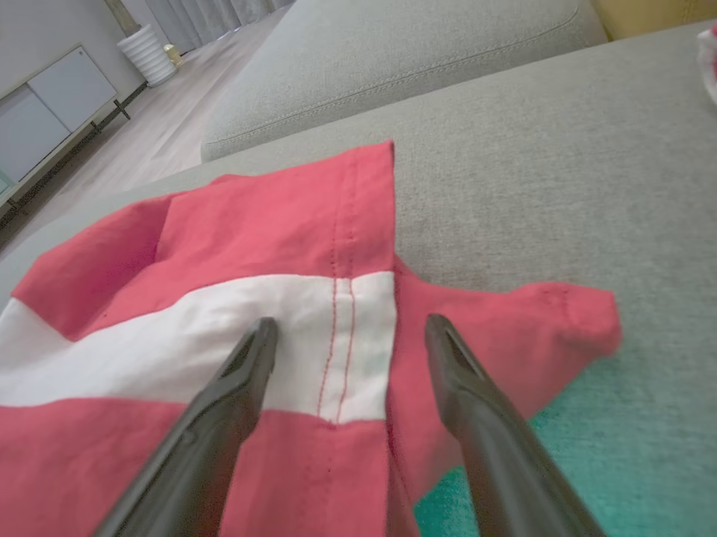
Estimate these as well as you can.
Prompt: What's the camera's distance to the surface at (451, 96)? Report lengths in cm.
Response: 27.8 cm

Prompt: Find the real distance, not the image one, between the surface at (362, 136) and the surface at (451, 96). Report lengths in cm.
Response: 7.0 cm

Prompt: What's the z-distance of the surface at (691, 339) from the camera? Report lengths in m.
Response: 0.106 m

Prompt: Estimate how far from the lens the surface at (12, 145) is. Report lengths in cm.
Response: 185.4 cm

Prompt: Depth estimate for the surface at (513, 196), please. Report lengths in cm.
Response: 16.9 cm

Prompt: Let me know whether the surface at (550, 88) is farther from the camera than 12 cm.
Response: yes

